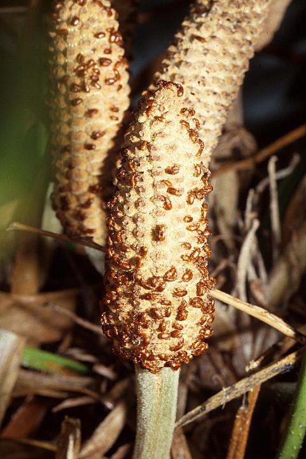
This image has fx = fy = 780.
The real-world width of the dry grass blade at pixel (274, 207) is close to 0.3 centimetres.
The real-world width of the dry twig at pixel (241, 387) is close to 0.3 centimetres.
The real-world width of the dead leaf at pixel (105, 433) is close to 0.7 centimetres.
